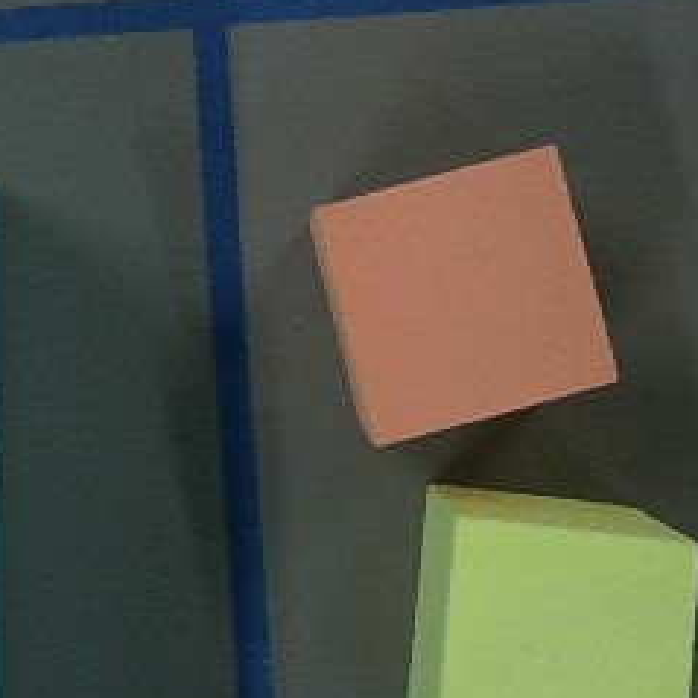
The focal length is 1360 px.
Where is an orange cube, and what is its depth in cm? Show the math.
Location: (454, 273)
Edges: (336, 329), (587, 263)
Size in pixels = √((587 - 336)² + (329 - 263)²) = 260 px
True size ≈ 6.5 cm
Distance from the camera = focal length × true size / size in pixels = 1360 × 6.5 / 260 = 34.0 cm
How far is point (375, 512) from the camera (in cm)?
39.3
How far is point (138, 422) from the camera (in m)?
0.396
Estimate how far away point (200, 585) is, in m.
0.392
